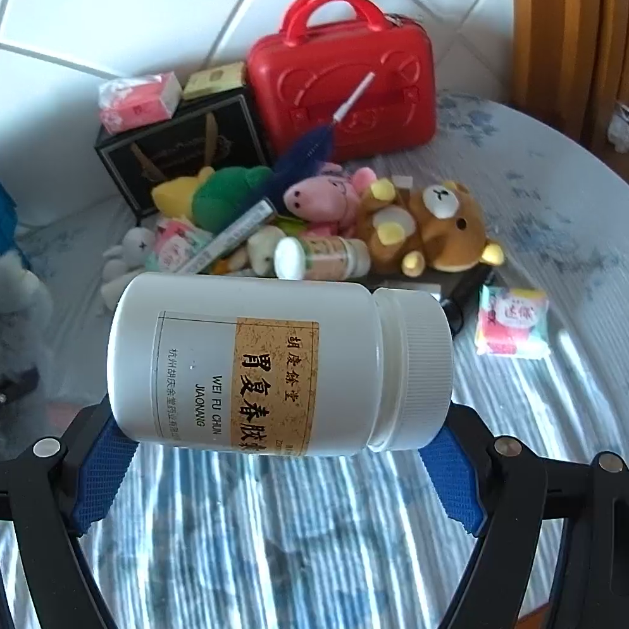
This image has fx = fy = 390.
Hey, quick one: is the white pill bottle or the red case at pixel <301, 71> the smaller object in real life? The white pill bottle.
If a person carried the red case at pixel <301, 71> to the white pill bottle, would they be moving it farther from the camera or closer to the camera? Closer.
i need to know: does the black box at pixel <146, 156> go farther from the camera or closer to the camera when it's moved to the white pill bottle? Closer.
To bring the black box at pixel <146, 156> to the red case at pixel <301, 71>, should the robot move it toward the left or the right side of the image? Right.
In the image, going from the black box at pixel <146, 156> to the white pill bottle, is the direction up or down? Down.
right or left: where does the white pill bottle have to go to get to the black box at pixel <146, 156>? Left.
